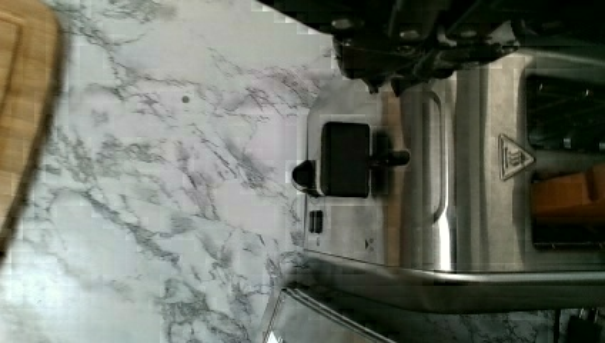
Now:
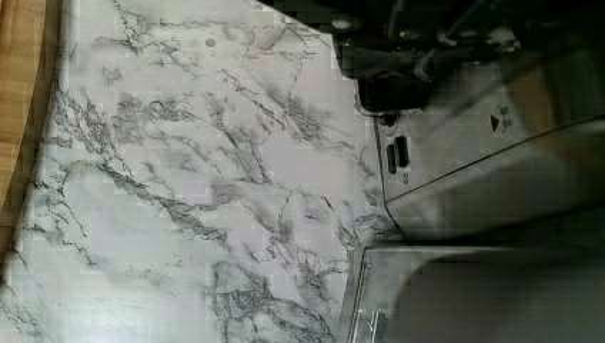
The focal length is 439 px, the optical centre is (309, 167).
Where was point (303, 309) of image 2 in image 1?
[230, 319]
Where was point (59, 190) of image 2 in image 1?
[46, 210]
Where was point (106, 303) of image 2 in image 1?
[77, 303]
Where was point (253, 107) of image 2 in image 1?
[213, 157]
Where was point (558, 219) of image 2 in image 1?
[393, 308]
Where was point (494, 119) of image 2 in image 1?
[366, 242]
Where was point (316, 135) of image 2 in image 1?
[259, 185]
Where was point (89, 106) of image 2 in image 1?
[78, 142]
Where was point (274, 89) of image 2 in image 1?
[232, 144]
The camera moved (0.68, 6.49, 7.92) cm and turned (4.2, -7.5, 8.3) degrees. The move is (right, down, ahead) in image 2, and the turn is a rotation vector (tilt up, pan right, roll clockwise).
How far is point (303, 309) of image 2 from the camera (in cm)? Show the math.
Same point in image 1: (230, 319)
Lens distortion: small
With the camera's turn undone = (230, 319) rotated by (-4.2, 7.5, -8.3) degrees = (312, 360)
Shift in y = 360 - 309 = 51 px
Pixels from centre = 360 - 167 = 193 px
Depth = (focal length * move down - pixels from centre * move ahead) / shift = (439 * 6.49 - 193 * 7.92) / 51 = (2849.11 - 1528.56) / 51 = 1320.55 / 51 = 25.9 cm
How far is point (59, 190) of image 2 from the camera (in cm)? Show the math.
Same point in image 1: (46, 210)
Lens distortion: small
With the camera's turn undone = (46, 210) rotated by (-4.2, 7.5, -8.3) degrees = (126, 271)
Shift in y = 271 - 190 = 81 px
Pixels from centre = 271 - 167 = 104 px
Depth = (focal length * move down - pixels from centre * move ahead) / shift = (439 * 6.49 - 104 * 7.92) / 81 = (2849.11 - 823.68) / 81 = 2025.43 / 81 = 25.0 cm
